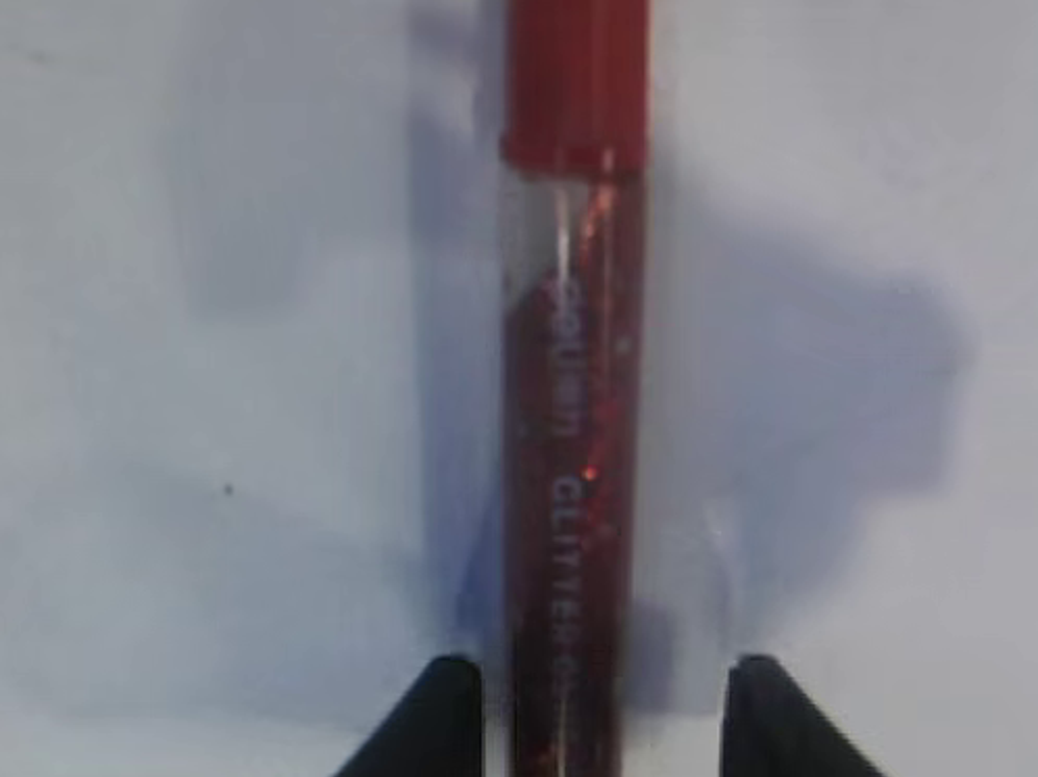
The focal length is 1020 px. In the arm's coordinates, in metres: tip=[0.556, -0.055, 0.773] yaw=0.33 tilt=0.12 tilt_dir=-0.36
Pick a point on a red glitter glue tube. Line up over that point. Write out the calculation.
Red glitter glue tube: at (576, 88)
Spot straight below the gripper: (604, 729)
Offset right in the image ≈ -0.003 m
Offset up in the image ≈ 0.071 m
Image right, in the arm's axes = (cos(yaw), sin(yaw)) = (cos(0.33), sin(0.33)) = (0.946, 0.324)
Image up, in the arm's axes = (-sin(yaw), cos(yaw)) = (-0.324, 0.946)
Move = offset right × image right + offset up × image up = -0.003 × (0.946, 0.324) + 0.071 × (-0.324, 0.946) = (-0.026, 0.066) m
Target = tip + move = (0.556, -0.055) + (-0.026, 0.066) = (0.530, 0.011) m
Distance to move = √((-0.026)² + 0.066²) = 0.071 m
Lined up already (within 0.02 m)? 0.071 ≥ 0.02, so no
